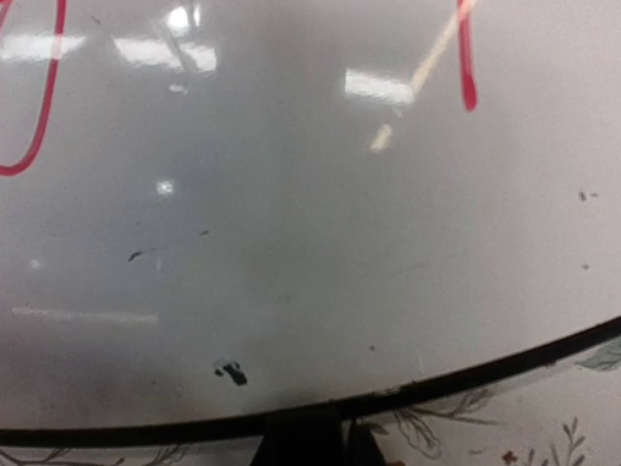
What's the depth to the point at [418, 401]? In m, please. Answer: I'd estimate 0.099 meters.
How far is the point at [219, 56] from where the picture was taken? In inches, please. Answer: The point at [219, 56] sits about 3.5 inches away.
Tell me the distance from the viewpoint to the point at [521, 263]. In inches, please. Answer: Somewhere near 3.8 inches.
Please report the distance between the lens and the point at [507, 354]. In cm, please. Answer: That's 9.8 centimeters.
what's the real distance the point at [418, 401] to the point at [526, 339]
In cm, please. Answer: roughly 3.3 centimeters
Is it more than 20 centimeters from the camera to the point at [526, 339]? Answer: no
